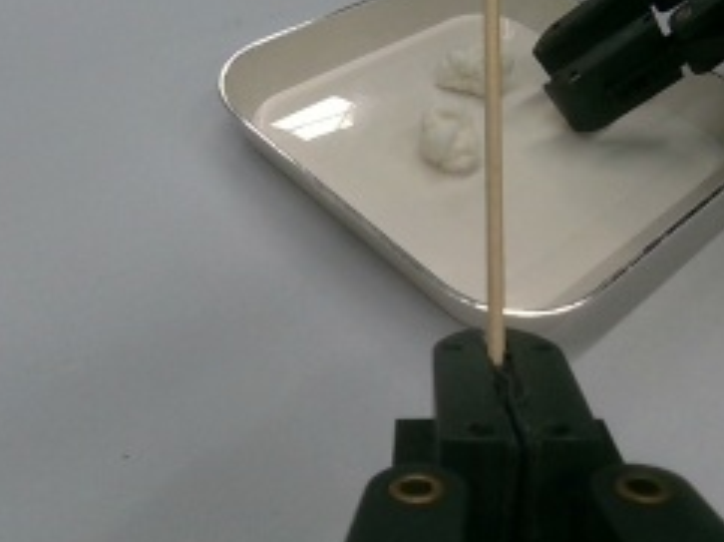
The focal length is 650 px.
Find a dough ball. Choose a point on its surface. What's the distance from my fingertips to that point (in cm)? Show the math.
Where the fingertips would meet: at (480, 391), depth ~ 11.4 cm
Dough ball: at (450, 130), depth ~ 21.0 cm
Forward = object depth - fingertip depth = 21.0 - 11.4 = 9.6 cm
Right of the fingertips ~ -0.2 cm
Down from the fingertips ~ -7.8 cm
Straight-line distance = sqrt(forward**2 + right**2 + down**2) = sqrt(9.6**2 + (-0.2)**2 + (-7.8)**2) = 12.4 cm
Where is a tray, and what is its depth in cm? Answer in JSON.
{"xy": [330, 91], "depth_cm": 24.1}
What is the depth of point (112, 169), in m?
0.211
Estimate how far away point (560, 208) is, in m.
0.214
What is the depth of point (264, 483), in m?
0.154
